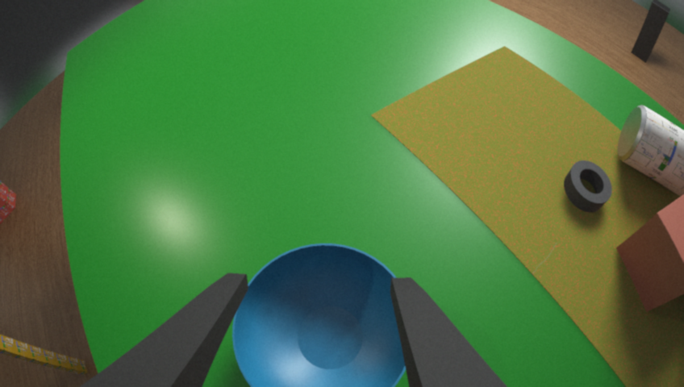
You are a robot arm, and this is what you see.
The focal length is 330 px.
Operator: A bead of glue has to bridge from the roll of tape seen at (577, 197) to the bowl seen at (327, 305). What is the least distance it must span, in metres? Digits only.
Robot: 0.212
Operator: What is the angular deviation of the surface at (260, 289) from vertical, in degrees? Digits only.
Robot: 14
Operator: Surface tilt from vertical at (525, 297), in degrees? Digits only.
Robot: 90
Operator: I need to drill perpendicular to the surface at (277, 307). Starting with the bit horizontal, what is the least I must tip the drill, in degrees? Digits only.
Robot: 51
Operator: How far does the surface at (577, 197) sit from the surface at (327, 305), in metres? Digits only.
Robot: 0.268
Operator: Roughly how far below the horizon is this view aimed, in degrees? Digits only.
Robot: 57
